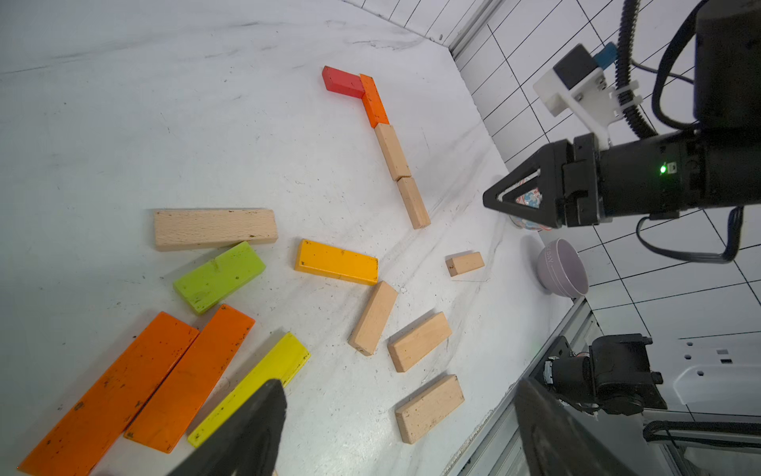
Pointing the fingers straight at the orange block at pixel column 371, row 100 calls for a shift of 3.5 centimetres left and 8.1 centimetres up.
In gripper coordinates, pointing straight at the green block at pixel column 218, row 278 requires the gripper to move down.
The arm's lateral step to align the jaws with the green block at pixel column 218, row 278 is 14.3 centimetres left.
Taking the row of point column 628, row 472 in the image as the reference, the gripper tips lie above it.
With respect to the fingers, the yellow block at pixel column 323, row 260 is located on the left.
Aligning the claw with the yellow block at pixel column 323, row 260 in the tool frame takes 7.2 centimetres left and 5.6 centimetres down.
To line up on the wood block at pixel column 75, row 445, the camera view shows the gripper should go down.
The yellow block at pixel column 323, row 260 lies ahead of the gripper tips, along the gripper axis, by 17.6 centimetres.
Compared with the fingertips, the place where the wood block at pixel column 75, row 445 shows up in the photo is lower.
